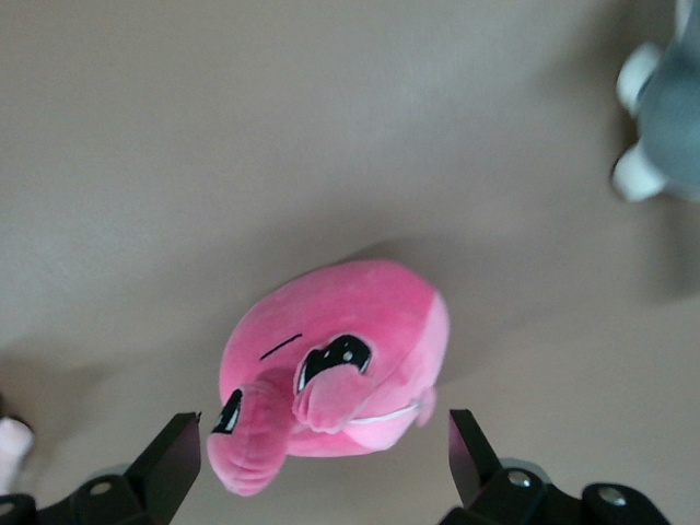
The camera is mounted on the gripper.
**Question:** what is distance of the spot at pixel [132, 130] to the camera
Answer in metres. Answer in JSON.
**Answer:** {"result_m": 0.371}

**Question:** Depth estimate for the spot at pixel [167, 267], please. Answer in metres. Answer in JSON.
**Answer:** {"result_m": 0.402}

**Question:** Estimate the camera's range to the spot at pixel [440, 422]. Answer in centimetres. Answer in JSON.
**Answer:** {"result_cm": 42.6}

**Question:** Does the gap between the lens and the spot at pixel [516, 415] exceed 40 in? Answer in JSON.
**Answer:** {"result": false}

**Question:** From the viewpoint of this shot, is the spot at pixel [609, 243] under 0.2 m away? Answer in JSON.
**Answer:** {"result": false}

